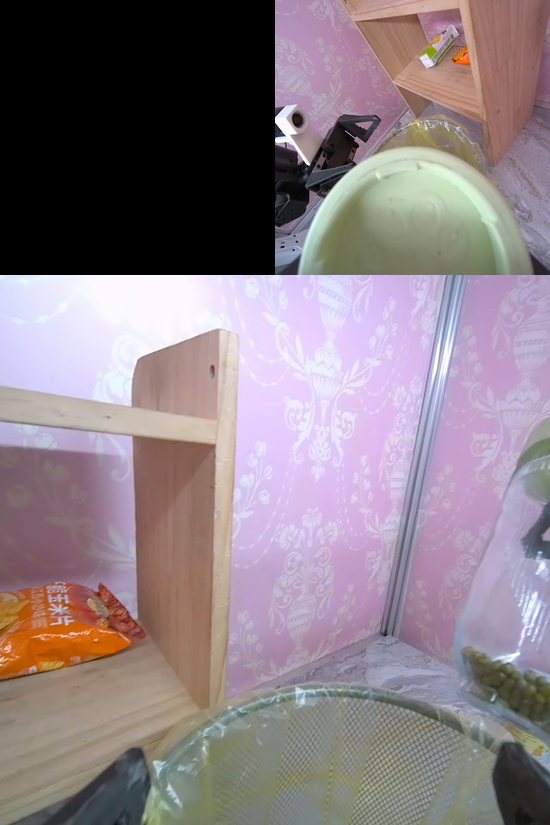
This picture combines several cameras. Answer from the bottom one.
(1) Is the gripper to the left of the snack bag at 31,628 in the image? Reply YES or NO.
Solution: NO
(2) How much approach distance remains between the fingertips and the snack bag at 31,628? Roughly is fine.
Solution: 18 centimetres
